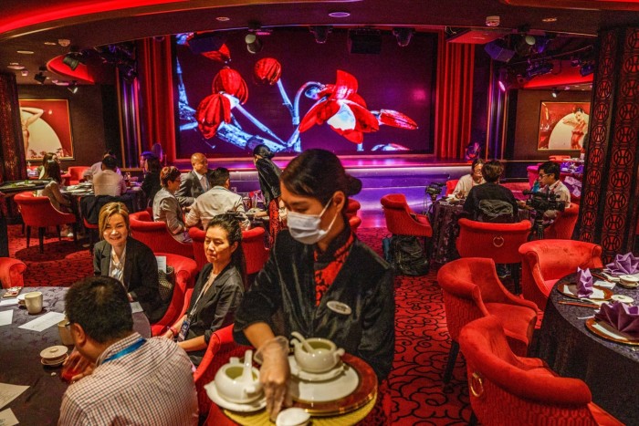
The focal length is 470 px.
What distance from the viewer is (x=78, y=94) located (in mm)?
11086

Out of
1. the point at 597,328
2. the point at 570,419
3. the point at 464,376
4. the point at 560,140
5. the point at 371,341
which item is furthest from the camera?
the point at 560,140

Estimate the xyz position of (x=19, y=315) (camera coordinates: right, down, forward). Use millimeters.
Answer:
(-1522, 519, 2389)

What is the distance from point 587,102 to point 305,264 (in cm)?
1501

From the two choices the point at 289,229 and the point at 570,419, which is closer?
the point at 289,229

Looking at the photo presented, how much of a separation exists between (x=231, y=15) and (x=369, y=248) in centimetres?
403

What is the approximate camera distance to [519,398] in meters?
1.69

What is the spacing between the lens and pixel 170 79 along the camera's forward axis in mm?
10477

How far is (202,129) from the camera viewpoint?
10.9 meters

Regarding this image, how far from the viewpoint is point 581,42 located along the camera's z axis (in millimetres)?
8859

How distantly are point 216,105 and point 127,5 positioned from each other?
6434mm

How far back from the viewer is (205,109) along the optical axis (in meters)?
10.8

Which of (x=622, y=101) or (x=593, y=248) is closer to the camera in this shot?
(x=593, y=248)

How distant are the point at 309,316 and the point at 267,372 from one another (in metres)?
0.29

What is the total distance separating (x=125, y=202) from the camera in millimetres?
6438

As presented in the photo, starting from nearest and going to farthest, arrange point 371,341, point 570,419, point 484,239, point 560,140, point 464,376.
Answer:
point 371,341 → point 570,419 → point 464,376 → point 484,239 → point 560,140

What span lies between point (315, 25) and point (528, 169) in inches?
327

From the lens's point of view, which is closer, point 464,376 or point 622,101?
point 464,376

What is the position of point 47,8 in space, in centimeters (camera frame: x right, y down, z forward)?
(-281, -211, 486)

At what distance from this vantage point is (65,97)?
36.5 feet

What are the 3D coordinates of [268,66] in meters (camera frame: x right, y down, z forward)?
(-1.17, -3.40, 10.90)

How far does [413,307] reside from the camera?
14.5 feet

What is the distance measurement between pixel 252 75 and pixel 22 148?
16.2ft
